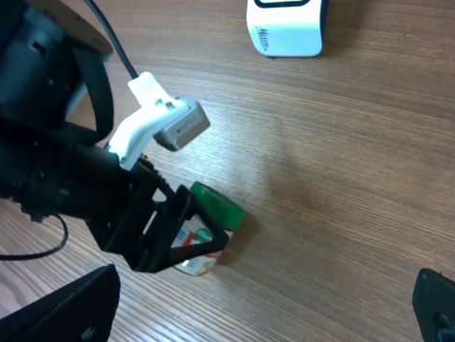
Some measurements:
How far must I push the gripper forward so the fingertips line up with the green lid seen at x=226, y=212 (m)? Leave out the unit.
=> 0.198
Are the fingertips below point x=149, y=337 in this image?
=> no
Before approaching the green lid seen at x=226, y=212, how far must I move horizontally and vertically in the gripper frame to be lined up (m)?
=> left by 0.043; down by 0.099
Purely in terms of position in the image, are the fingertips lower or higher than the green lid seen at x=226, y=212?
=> lower
